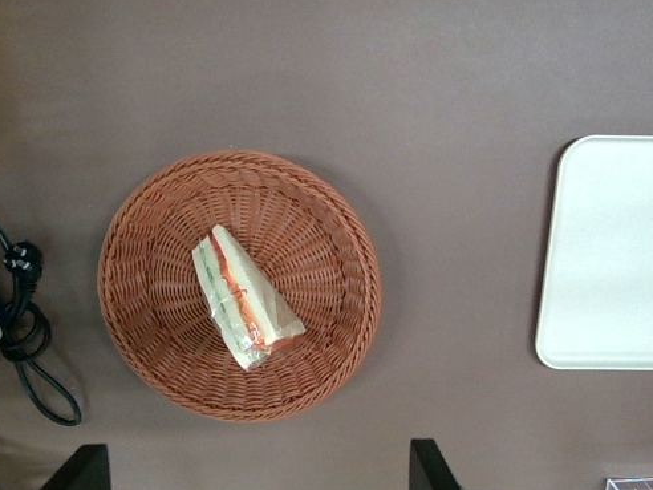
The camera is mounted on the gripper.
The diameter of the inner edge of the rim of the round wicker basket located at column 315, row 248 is 27.2 cm.
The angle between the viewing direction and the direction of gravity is 13 deg.
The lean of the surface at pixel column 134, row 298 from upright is 29 deg.
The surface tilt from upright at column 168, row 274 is 87 deg.
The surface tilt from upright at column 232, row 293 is 50 deg.
